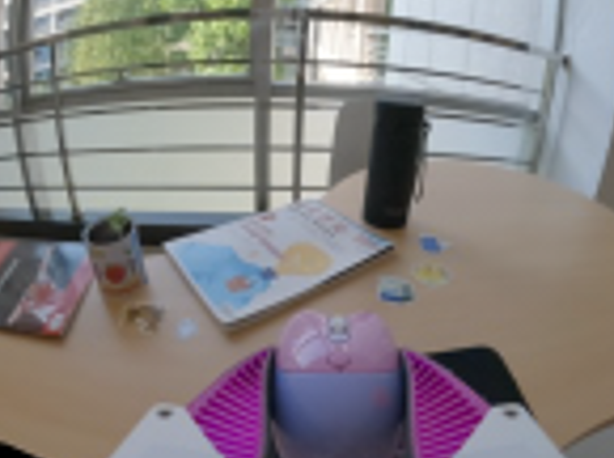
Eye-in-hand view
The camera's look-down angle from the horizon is 31 degrees.
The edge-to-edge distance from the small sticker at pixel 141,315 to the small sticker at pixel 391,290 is 27.1 centimetres.
